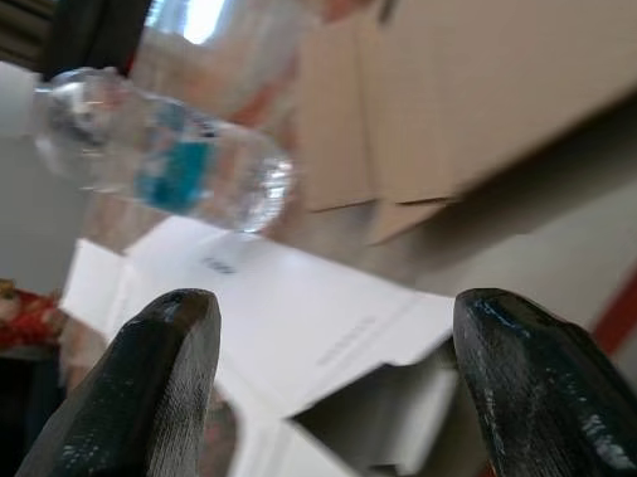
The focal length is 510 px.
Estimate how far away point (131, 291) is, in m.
0.359
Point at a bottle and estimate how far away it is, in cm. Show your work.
Pixel: (113, 136)
Endpoints: (110, 191), (152, 95)
Size in pixels = sqrt((152 - 110)**2 + (191 - 95)**2) = 105 px
Real size ~ 4.9 cm
Depth = focal length * real size / size in pixels = 510 * 4.9 / 105 = 23.8 cm
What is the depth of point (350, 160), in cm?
18.0
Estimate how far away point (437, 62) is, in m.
0.149
